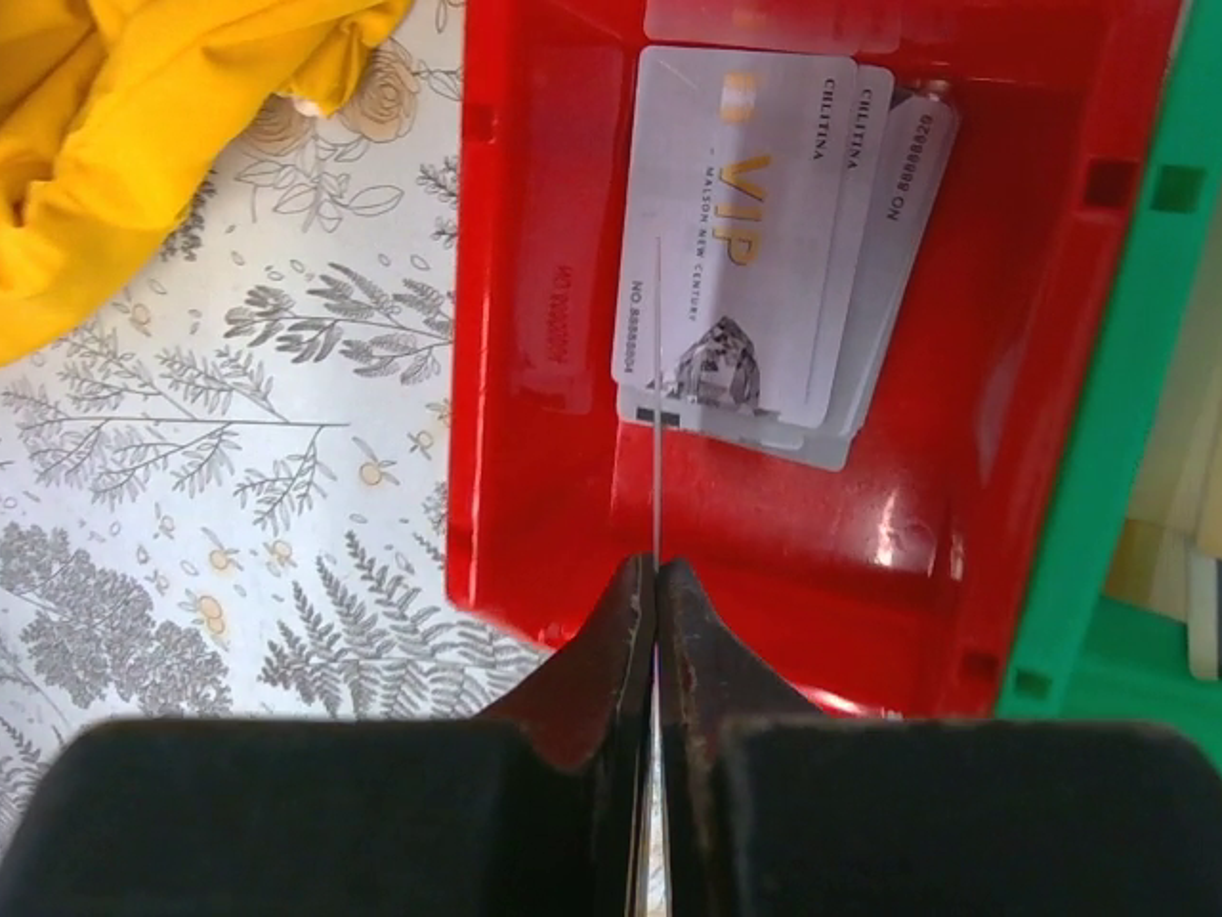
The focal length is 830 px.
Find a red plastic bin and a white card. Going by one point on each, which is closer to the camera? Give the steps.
Red plastic bin: pixel (865, 562), depth ≈ 23.7 cm
White card: pixel (741, 113), depth ≈ 20.0 cm
Comparison: 20.0 < 23.7
Closer: white card
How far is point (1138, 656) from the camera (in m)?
0.218
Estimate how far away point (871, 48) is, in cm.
18.9
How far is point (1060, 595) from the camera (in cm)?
14.8
